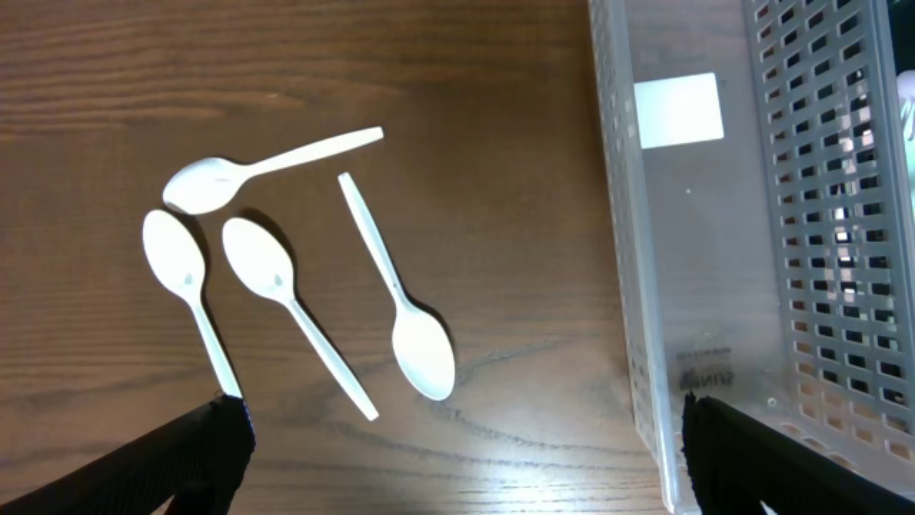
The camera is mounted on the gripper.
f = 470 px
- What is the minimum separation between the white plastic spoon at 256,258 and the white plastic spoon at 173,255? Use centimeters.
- 2 centimeters.
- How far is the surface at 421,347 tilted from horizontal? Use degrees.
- 7 degrees.
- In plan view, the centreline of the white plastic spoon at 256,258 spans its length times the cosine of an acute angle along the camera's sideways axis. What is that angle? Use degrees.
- 47 degrees.
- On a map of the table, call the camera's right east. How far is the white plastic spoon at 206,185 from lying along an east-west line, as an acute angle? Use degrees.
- 17 degrees.
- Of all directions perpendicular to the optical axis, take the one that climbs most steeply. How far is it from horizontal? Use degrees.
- 4 degrees.
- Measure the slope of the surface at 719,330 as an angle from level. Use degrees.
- 0 degrees.
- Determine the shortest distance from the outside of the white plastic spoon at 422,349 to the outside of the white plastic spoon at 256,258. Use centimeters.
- 3 centimeters.
